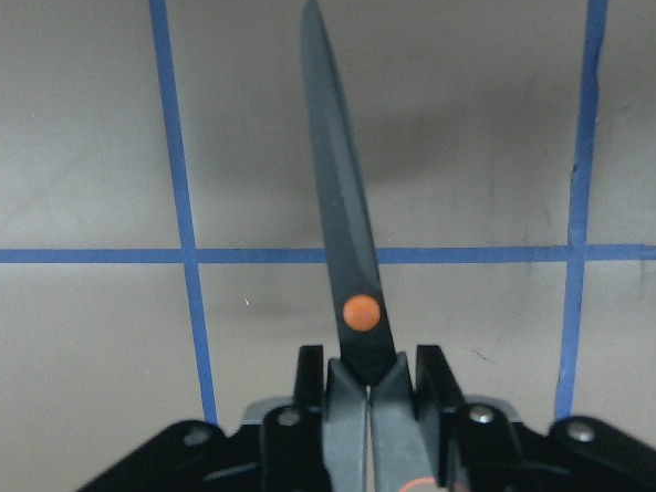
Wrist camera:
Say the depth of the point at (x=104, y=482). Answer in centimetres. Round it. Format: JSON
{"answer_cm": 9}
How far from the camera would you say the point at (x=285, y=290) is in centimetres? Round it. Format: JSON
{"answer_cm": 33}
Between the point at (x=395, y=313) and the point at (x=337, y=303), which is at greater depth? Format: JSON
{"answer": "point at (x=395, y=313)"}
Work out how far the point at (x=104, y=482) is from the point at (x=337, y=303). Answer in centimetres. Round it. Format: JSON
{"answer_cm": 7}
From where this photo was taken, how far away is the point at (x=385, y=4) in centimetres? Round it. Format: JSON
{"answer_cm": 28}
